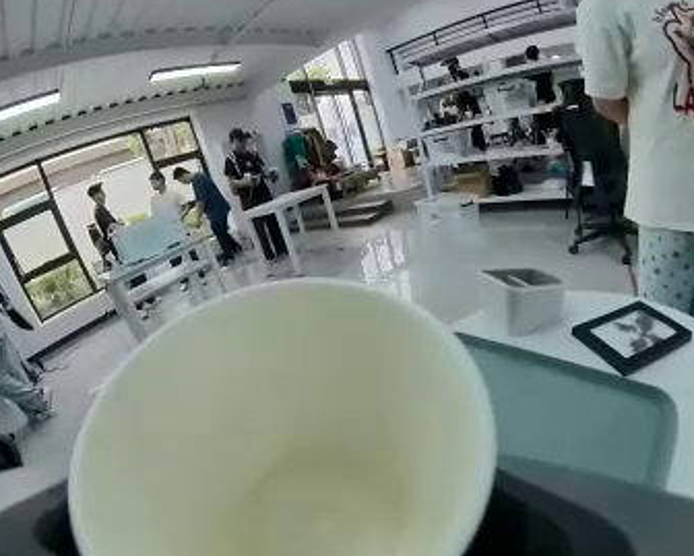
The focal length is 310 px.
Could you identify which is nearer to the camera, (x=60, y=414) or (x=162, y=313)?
(x=60, y=414)

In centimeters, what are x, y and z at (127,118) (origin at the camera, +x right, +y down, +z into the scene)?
(-308.1, -241.4, 360.7)

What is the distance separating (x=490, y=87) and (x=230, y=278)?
3531mm

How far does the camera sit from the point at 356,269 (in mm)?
2824

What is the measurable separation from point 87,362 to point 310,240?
10.053ft

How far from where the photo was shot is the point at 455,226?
319.3 cm

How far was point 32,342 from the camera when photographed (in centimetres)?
282.6

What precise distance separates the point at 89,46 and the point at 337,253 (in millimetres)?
3185

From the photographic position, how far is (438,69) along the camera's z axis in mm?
3396

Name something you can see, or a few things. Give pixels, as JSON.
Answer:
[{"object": "cup", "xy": [281, 466]}, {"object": "tray", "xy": [608, 404]}]

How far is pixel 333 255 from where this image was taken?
10.996ft

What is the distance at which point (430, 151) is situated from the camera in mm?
3451

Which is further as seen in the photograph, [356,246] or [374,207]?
[374,207]

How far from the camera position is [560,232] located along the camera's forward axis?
2.429 m

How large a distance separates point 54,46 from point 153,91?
2074 millimetres

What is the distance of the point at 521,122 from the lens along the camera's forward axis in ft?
11.243

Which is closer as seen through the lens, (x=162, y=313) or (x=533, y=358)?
(x=533, y=358)

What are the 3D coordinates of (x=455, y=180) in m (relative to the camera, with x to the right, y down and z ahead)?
(1.206, -1.064, 3.405)
